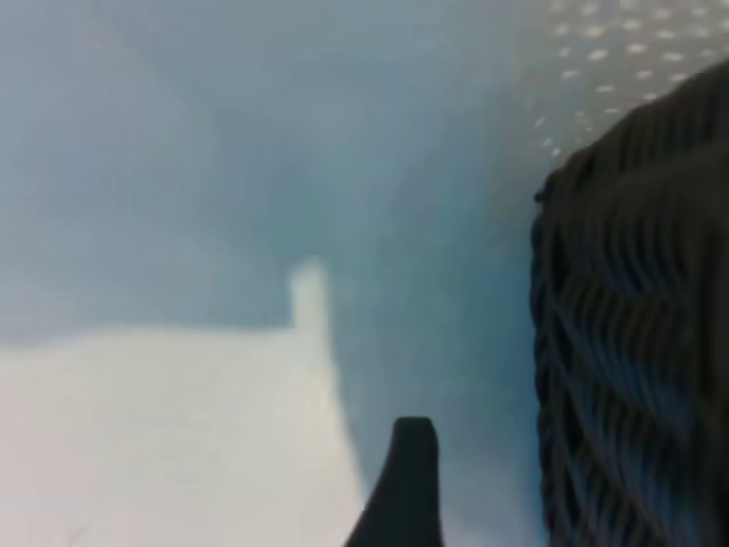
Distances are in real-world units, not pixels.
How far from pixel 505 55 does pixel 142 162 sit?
0.313 feet

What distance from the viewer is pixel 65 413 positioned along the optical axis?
14.0 cm

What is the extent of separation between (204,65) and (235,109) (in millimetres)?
11

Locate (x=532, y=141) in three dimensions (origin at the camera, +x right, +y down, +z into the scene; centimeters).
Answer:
(4.5, -3.2, 16.4)

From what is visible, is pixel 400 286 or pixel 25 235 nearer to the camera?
pixel 25 235

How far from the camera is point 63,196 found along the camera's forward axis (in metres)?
0.13

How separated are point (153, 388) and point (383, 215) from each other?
0.237ft

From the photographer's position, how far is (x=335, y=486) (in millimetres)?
169

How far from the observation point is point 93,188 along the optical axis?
0.13 meters

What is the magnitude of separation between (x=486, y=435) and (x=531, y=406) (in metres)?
0.02

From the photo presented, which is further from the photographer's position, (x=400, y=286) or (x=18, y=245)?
(x=400, y=286)

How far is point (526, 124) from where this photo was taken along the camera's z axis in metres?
0.16

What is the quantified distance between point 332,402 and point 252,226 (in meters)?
0.05

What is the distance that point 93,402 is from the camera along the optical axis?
14.2 cm

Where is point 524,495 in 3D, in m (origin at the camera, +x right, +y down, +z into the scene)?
(0.049, 0.077, 0.192)

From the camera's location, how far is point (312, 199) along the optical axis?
0.15 meters

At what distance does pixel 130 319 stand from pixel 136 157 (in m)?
0.04

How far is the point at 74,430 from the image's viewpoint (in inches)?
5.58

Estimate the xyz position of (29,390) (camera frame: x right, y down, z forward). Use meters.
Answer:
(-0.079, 0.030, 0.136)

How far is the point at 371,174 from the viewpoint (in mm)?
152
